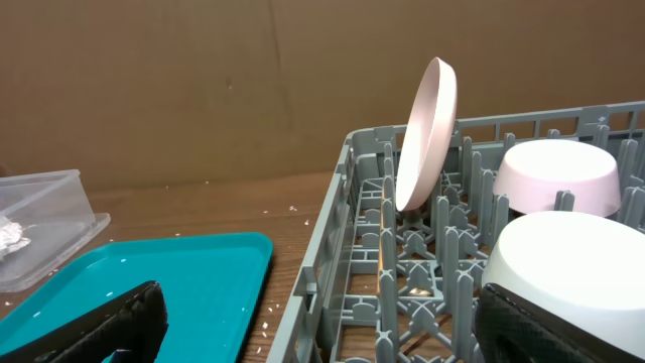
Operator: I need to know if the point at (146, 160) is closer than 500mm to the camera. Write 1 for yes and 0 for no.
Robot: 0
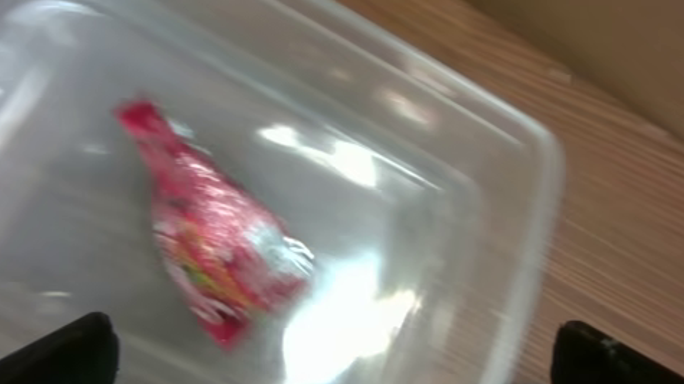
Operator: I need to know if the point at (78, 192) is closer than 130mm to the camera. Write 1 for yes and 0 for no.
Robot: 0
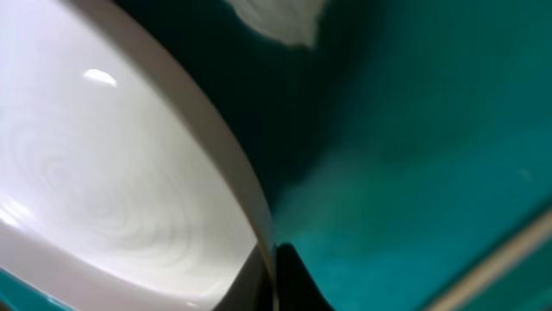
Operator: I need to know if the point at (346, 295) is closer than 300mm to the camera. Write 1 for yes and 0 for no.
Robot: 1
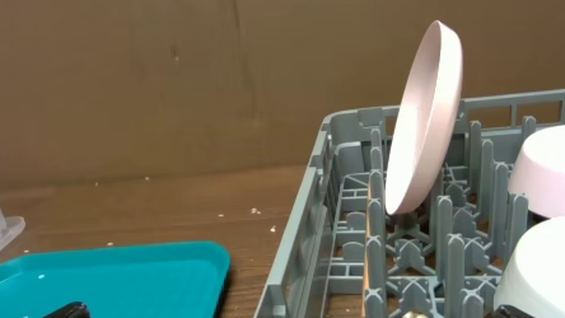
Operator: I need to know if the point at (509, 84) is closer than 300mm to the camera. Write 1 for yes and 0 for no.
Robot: 0
